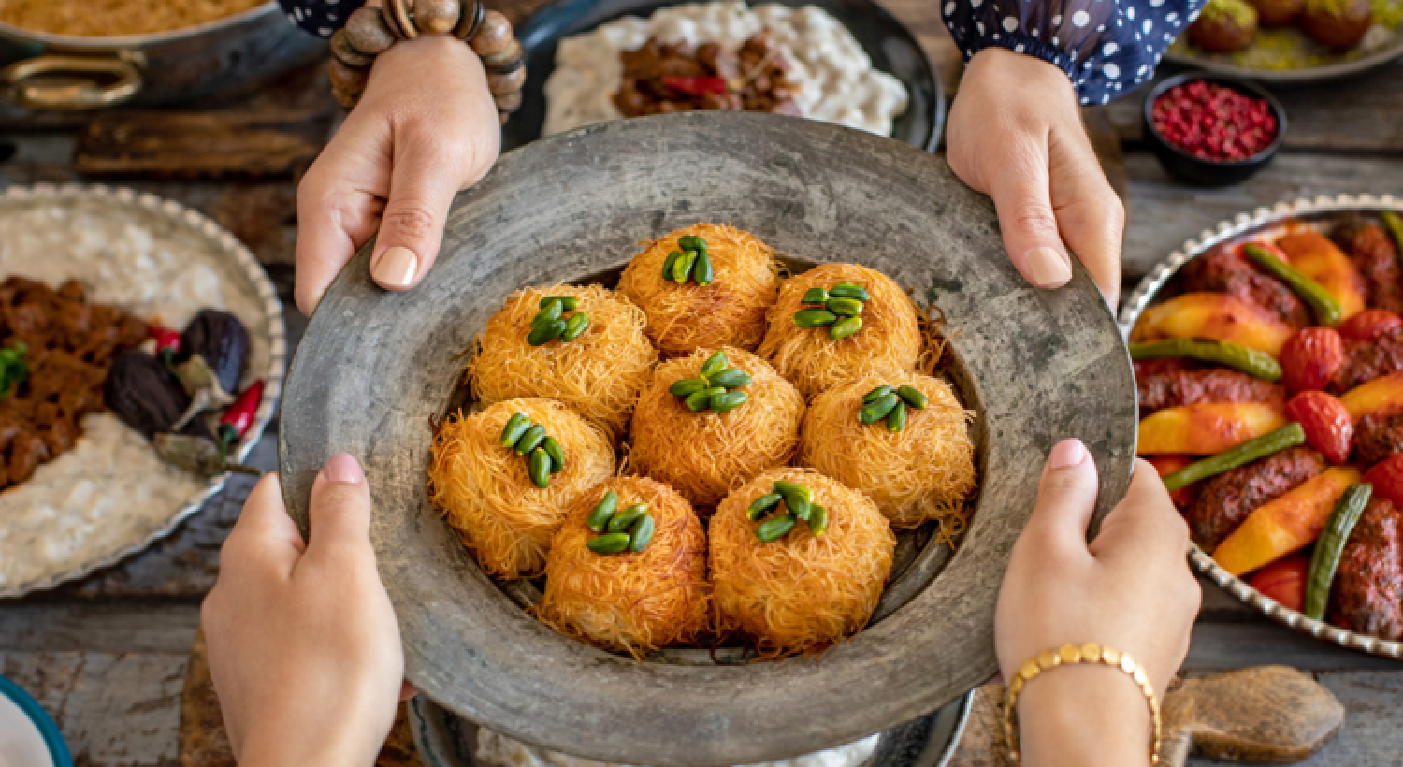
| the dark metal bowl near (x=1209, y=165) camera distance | 67.7 centimeters |
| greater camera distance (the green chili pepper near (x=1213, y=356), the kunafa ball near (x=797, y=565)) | the green chili pepper |
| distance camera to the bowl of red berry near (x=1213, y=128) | 68.7 centimeters |
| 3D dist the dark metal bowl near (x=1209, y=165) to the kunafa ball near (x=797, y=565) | 40.5 centimeters |
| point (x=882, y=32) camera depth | 73.5 centimeters |
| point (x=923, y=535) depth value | 45.1 centimeters |
